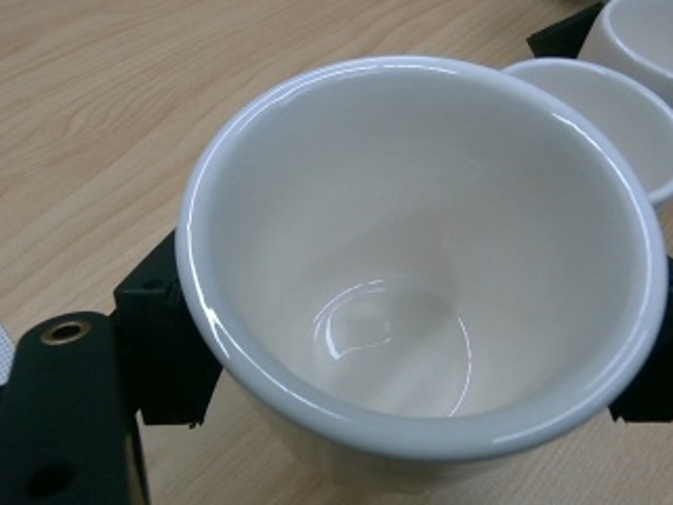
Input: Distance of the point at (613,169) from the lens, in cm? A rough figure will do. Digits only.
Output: 8
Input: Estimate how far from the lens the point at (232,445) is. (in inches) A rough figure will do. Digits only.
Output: 6
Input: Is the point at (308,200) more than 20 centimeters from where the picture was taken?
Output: nope
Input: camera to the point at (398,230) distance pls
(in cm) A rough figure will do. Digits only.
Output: 13
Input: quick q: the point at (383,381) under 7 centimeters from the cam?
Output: nope
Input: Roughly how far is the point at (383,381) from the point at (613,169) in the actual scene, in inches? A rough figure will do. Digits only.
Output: 3
